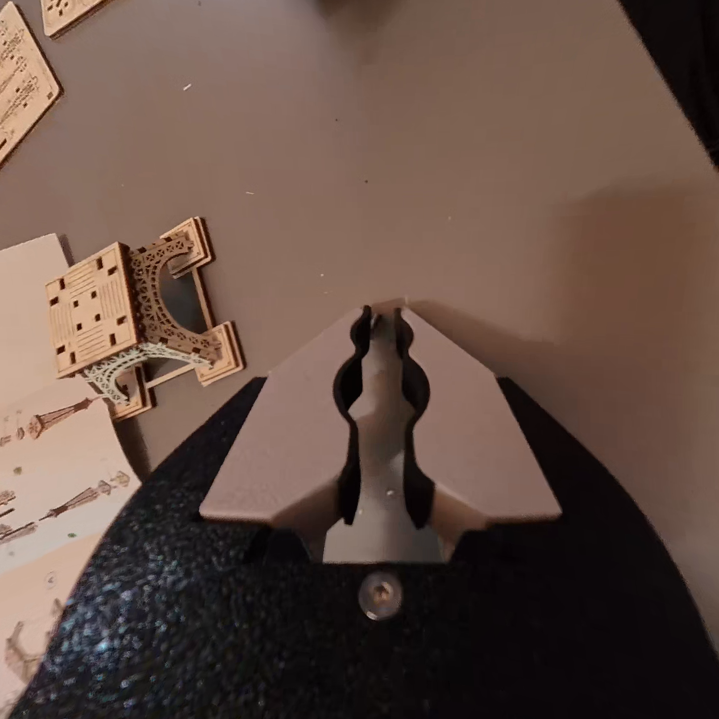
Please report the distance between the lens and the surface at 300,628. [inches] 1.9
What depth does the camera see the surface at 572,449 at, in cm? 7.4
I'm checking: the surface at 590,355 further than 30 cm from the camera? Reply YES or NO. NO
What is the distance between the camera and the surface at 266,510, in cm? 6.7
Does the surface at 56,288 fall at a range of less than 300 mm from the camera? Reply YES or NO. YES
